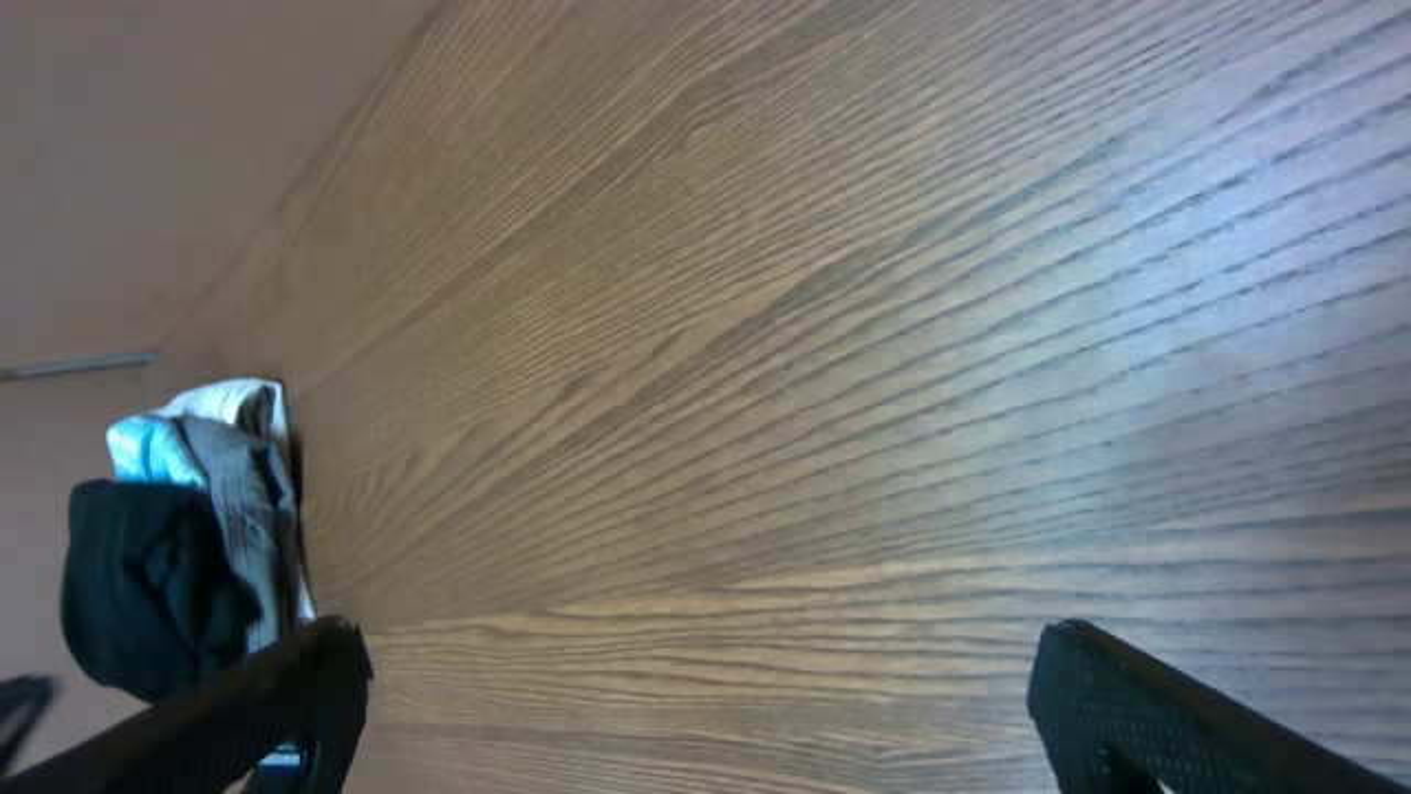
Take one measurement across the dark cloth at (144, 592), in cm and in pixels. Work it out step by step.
Real size ≈ 16.8 cm
Opposite edges: (62, 588), (251, 599)
Size in the image = √((251 − 62)² + (599 − 588)²) = 189 px
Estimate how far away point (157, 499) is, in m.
0.58
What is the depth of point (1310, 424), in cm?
19.6
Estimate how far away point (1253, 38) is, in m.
0.20
